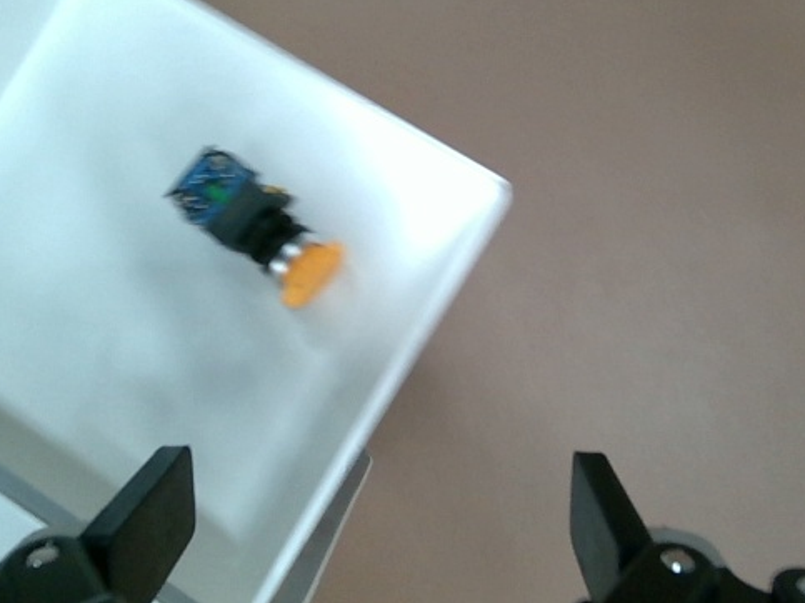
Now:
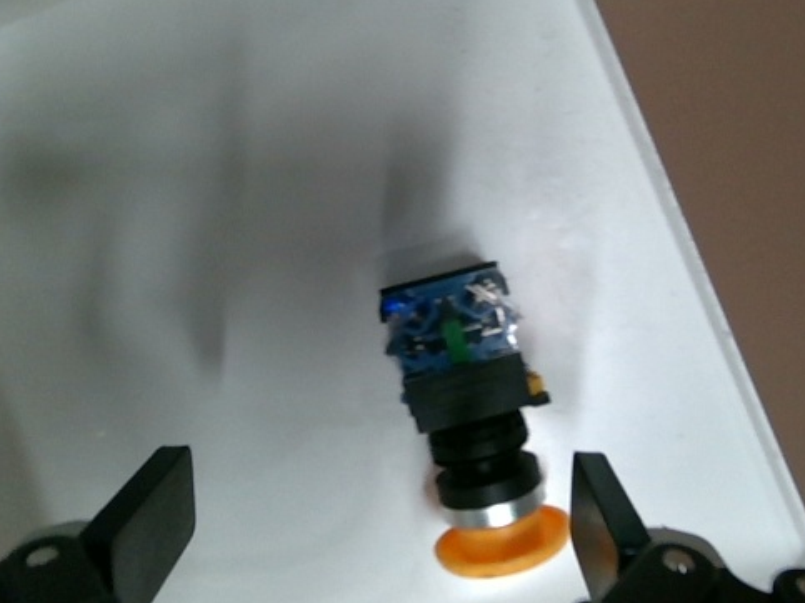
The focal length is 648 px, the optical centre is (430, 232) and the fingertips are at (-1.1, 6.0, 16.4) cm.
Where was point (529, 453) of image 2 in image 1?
[295, 223]
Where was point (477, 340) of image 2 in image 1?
[231, 189]
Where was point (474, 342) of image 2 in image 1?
[230, 191]
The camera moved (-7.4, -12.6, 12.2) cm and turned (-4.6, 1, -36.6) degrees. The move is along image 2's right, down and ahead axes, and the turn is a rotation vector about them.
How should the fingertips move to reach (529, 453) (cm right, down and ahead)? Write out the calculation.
In image 1: (295, 223)
Lens distortion: small
Corrected for the turn = (295, 223) rotated by (4.6, -1, 36.6) degrees = (331, 91)
Parallax in y = 91 − 453 = -362 px
Pixels from centre = 91 − 232 = -141 px
Depth = (focal length × move down − pixels from centre × move ahead) ÷ parallax = (648 × (-12.6) − (-141) × 12.2) ÷ (-362) = (-8164.8 − (-1720.2)) ÷ (-362) = -6444.6 ÷ (-362) = 17.8 cm
Right of the camera = (x − centre x) × depth ÷ focal length = (529 − 430) × 17.8 ÷ 648 = 2.7 cm
Down from the camera = (y − centre y) × depth ÷ focal length = (453 − 232) × 17.8 ÷ 648 = 6.1 cm
From the fingertips = (right, down, depth) − fingertips = (2.7, 6.1, 17.8) − (-1.1, 6.0, 16.4) = (3.8, 0.1, 1.4) cm
Between the fingers? maybe
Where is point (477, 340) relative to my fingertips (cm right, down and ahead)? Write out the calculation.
In image 1: (231, 189)
Lens distortion: small
Corrected for the turn = (231, 189) rotated by (4.6, -1, 36.6) degrees = (299, 23)
Parallax in y = 23 − 340 = -317 px
Pixels from centre = 23 − 232 = -209 px
Depth = (focal length × move down − pixels from centre × move ahead) ÷ parallax = (648 × (-12.6) − (-209) × 12.2) ÷ (-317) = (-8164.8 − (-2549.8)) ÷ (-317) = -5615 ÷ (-317) = 17.7 cm
Right of the camera = (x − centre x) × depth ÷ focal length = (477 − 430) × 17.7 ÷ 648 = 1.3 cm
Down from the camera = (y − centre y) × depth ÷ focal length = (340 − 232) × 17.7 ÷ 648 = 2.9 cm
From the fingertips = (right, down, depth) − fingertips = (1.3, 2.9, 17.7) − (-1.1, 6.0, 16.4) = (2.4, -3.1, 1.3) cm
Between the fingers? no
